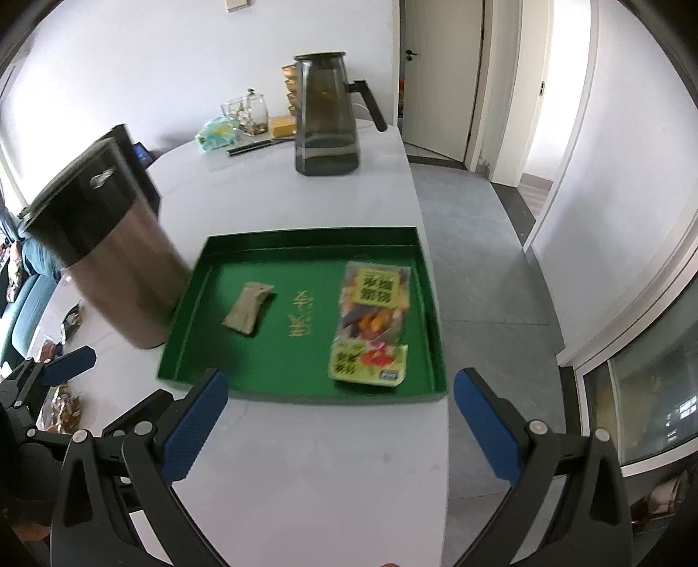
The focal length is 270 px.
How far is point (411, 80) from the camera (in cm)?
159.8
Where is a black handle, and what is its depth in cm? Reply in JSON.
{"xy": [357, 87], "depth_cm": 37.6}
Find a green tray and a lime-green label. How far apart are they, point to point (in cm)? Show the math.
Green tray: pixel (275, 365), depth ≈ 27.2 cm
Lime-green label: pixel (376, 286), depth ≈ 24.8 cm
Gap in the image plane ≈ 13.3 cm
Depth gap = 27.2 - 24.8 = 2.4 cm
Total distance = √(gap in the image plane² + depth gap²) = √(13.3² + 2.4²) = 13.5 cm
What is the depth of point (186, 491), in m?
0.18
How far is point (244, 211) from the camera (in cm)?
44.3
